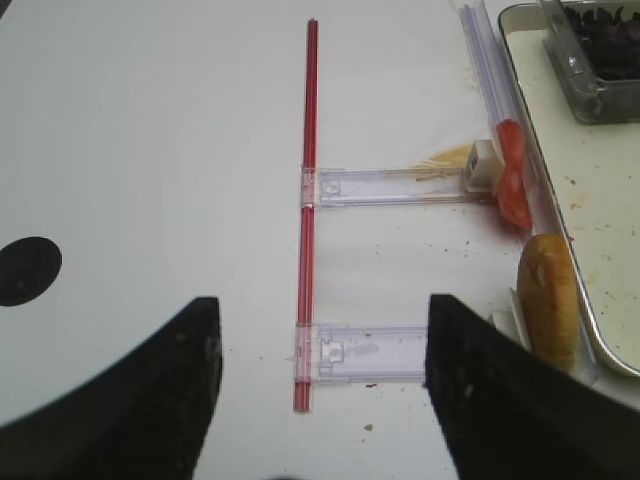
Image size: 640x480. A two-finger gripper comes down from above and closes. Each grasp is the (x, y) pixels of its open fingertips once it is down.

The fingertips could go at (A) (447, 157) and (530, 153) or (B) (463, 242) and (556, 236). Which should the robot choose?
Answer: A

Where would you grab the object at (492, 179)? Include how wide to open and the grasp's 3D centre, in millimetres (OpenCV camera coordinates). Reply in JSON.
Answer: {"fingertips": [[451, 180], [534, 181]], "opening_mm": 62, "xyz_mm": [132, -28, 379]}

